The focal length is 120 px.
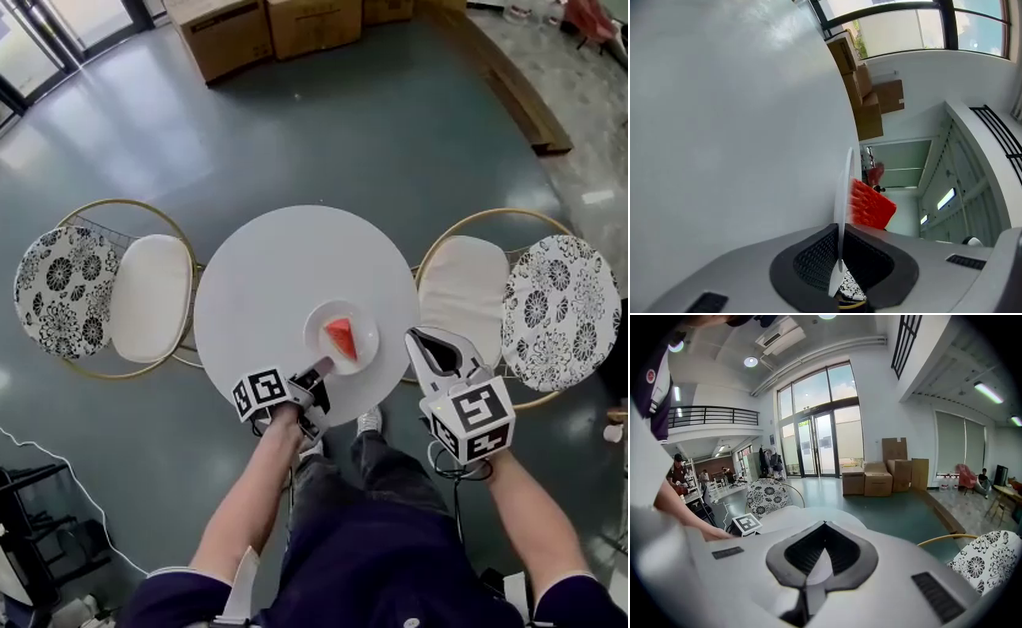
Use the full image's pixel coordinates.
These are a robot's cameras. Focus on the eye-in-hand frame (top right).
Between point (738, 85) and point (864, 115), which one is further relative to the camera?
point (864, 115)

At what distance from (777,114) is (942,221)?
182.56 inches

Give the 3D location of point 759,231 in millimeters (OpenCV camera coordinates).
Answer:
(-51, 55, 74)

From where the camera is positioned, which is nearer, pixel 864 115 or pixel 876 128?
pixel 864 115

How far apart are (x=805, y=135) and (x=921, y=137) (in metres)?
3.71

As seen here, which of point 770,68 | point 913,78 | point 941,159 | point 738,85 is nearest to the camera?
point 738,85

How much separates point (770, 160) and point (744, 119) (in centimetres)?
3.9

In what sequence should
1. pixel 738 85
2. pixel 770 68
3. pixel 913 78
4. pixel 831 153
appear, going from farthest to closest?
pixel 913 78 > pixel 831 153 > pixel 770 68 > pixel 738 85

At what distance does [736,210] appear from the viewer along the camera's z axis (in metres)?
0.07

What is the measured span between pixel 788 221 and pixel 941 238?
4756 millimetres

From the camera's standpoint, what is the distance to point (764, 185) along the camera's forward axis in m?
0.09

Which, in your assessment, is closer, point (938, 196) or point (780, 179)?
point (780, 179)

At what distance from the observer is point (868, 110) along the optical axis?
6.459 feet

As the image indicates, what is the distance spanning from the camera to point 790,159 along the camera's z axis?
119 mm

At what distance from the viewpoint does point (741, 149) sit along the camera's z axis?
0.255 feet

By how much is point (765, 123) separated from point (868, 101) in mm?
2219

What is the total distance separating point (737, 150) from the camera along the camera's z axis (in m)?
0.07

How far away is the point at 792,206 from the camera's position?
112 mm

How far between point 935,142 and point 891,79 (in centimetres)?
222.0

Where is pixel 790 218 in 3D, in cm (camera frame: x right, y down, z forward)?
(-3.5, 5.9, 10.4)

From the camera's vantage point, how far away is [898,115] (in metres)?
2.52

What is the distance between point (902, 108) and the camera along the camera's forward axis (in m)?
2.19

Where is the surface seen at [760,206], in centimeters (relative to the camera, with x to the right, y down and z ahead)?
(-5.1, 3.7, 8.1)
